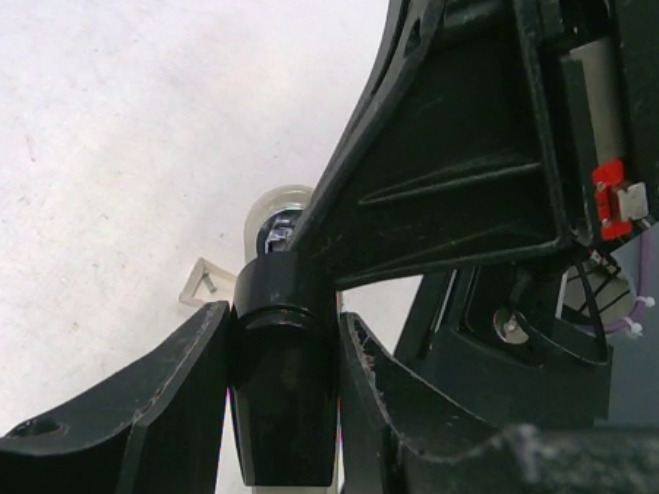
**Question:** I want to know how far point (116,314) is from the camera.
**Answer:** ~0.361 m

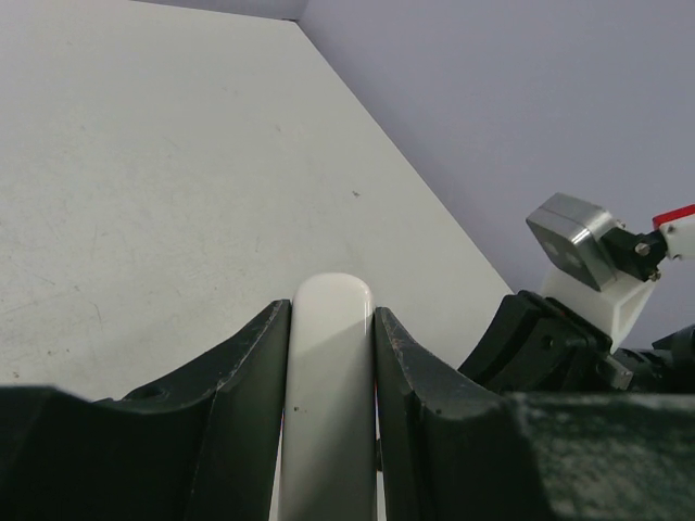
**Question:** I want to know how far point (74,238) is from the camera.
**Answer:** ~0.364 m

